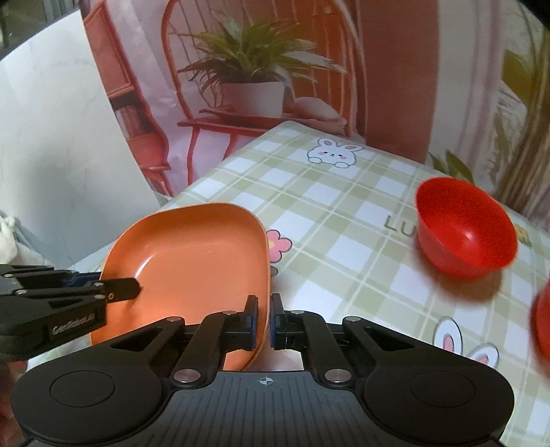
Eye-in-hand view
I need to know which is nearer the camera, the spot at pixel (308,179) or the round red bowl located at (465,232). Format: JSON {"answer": "round red bowl located at (465,232)"}
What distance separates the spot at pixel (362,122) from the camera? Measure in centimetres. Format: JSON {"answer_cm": 39.6}
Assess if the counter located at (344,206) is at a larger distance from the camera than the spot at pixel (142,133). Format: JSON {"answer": false}
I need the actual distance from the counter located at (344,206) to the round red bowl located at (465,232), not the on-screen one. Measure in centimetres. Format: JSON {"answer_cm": 15.2}
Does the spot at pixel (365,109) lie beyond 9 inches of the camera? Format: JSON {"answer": true}
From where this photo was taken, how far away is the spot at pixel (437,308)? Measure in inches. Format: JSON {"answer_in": 7.5}
